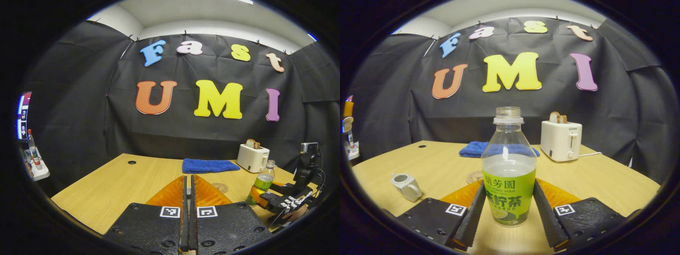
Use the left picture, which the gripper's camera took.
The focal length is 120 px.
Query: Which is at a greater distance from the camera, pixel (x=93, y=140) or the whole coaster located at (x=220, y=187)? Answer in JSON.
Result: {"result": "pixel (x=93, y=140)"}
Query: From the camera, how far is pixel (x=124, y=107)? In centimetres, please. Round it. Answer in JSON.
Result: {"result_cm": 80}
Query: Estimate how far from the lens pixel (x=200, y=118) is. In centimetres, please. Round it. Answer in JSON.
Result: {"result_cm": 71}
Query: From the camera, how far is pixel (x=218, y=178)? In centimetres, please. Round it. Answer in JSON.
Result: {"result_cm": 46}
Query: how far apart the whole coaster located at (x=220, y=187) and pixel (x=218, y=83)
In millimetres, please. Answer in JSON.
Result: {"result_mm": 727}
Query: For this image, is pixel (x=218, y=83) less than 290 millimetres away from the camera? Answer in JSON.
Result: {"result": false}
